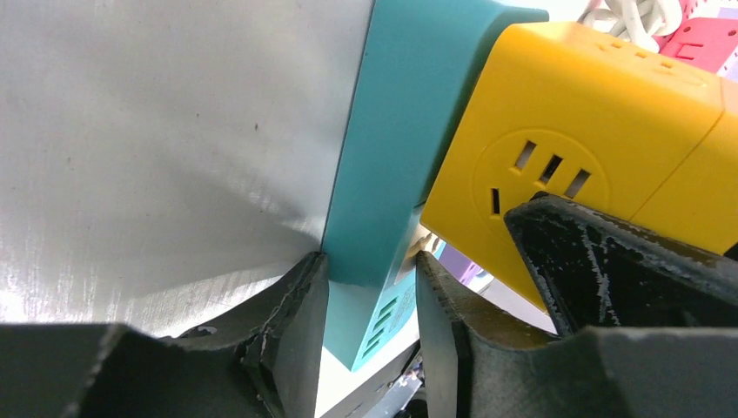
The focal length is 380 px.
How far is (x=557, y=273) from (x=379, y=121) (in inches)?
2.54

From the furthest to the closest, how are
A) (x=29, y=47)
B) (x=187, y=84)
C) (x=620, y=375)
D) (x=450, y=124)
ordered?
(x=450, y=124) → (x=187, y=84) → (x=29, y=47) → (x=620, y=375)

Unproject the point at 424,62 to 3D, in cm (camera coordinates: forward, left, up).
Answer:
(9.9, -1.3, 4.0)

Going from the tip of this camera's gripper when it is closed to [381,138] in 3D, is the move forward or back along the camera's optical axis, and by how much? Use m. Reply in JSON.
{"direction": "back", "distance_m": 0.034}

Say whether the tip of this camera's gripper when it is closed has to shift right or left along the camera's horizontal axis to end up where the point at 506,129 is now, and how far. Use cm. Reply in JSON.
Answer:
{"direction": "right", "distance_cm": 3.4}

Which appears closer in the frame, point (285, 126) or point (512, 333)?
point (512, 333)

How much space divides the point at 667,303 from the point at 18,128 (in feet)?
0.42

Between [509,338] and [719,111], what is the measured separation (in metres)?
0.06

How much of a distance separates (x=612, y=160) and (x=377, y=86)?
0.06 meters

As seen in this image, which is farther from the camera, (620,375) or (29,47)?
(29,47)

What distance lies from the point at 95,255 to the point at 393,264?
0.282 feet

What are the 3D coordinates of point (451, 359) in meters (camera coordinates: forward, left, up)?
(0.072, -0.015, -0.028)

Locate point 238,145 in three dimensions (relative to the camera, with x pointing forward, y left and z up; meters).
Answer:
(0.098, 0.035, 0.017)

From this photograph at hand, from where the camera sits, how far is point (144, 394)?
0.04 m

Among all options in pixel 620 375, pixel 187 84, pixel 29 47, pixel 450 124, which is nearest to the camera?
pixel 620 375

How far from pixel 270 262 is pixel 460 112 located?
80mm

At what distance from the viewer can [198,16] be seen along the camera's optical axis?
0.07m

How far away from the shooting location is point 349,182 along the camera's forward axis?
0.13m

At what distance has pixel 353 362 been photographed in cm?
16.8

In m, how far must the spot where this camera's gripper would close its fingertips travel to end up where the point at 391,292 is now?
0.01

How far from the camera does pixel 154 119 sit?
80 millimetres

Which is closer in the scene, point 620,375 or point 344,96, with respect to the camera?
point 620,375

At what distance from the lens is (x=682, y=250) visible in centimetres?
7.7

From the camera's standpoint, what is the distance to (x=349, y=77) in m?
0.11

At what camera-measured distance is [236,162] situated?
100 millimetres

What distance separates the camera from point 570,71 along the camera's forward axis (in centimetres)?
8.2

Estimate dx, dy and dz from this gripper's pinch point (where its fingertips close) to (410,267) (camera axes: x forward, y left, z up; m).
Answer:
(0.000, -0.016, -0.003)
